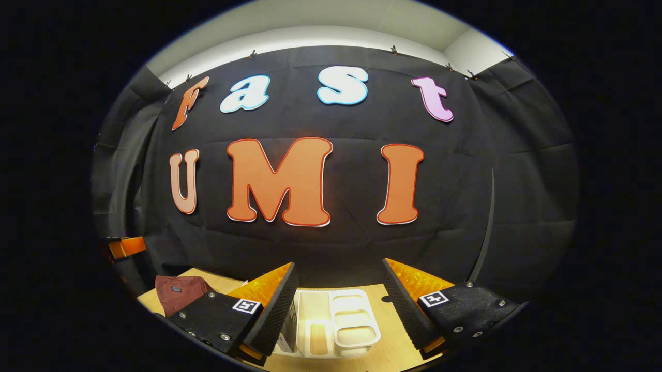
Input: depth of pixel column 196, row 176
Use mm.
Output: 508mm
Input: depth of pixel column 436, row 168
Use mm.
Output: 535mm
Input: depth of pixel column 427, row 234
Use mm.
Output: 576mm
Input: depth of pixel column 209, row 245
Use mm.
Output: 541mm
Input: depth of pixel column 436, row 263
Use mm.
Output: 600mm
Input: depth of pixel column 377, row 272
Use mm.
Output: 607mm
